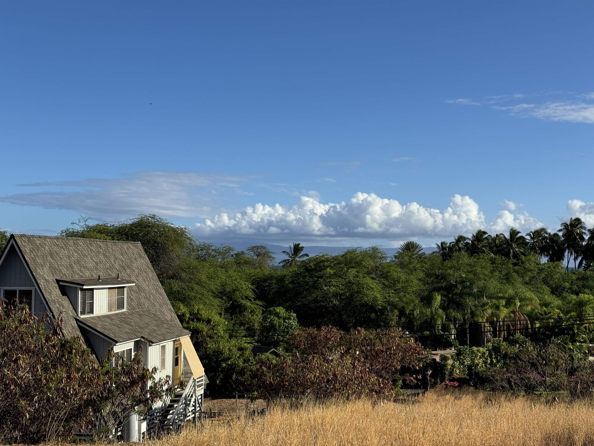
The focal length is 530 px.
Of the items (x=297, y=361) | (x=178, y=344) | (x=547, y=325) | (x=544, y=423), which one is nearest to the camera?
(x=544, y=423)

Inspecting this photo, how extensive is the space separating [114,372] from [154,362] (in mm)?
11882

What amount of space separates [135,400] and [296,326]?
3079cm

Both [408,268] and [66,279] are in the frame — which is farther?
[408,268]

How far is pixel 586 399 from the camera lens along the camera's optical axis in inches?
728

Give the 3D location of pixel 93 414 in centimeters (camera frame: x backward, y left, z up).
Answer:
(-1160, 447, -419)

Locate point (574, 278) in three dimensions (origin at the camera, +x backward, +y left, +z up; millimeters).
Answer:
(-60281, -31605, -6352)

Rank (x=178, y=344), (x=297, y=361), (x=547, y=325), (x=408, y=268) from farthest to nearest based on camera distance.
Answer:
(x=408, y=268)
(x=547, y=325)
(x=178, y=344)
(x=297, y=361)

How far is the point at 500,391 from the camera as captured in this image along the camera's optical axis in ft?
81.5

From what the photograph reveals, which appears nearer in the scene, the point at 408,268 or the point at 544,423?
the point at 544,423

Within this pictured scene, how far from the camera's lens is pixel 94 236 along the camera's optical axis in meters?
43.1

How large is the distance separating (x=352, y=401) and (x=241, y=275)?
4460 cm

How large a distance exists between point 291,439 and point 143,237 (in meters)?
41.0

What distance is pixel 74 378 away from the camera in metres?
11.1

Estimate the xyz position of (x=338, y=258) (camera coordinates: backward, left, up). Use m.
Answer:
(-52.28, -4.08, -3.54)

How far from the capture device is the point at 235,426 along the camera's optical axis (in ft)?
34.6

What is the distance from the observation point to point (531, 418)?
39.8 feet

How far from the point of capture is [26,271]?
67.7 ft

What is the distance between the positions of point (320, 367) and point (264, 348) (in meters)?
24.3

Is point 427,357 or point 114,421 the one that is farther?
point 427,357

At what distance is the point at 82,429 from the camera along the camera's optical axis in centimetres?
1152

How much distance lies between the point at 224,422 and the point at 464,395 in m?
16.9

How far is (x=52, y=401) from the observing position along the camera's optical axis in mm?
11070
